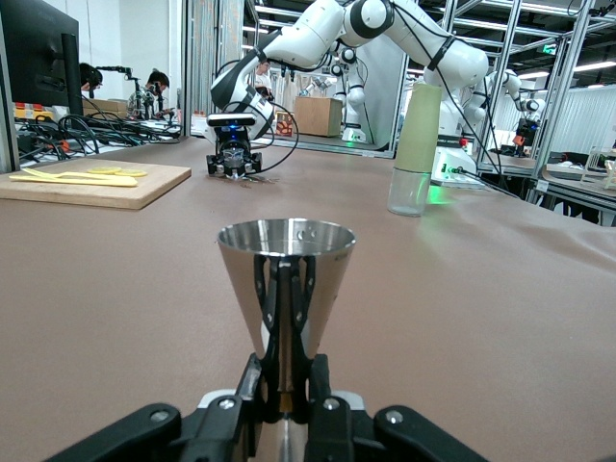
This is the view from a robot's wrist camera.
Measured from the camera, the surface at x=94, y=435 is 3.9 inches away.
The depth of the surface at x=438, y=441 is 3.9 inches.
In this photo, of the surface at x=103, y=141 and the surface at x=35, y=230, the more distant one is the surface at x=103, y=141.
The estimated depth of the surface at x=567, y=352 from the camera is 11.7 inches.
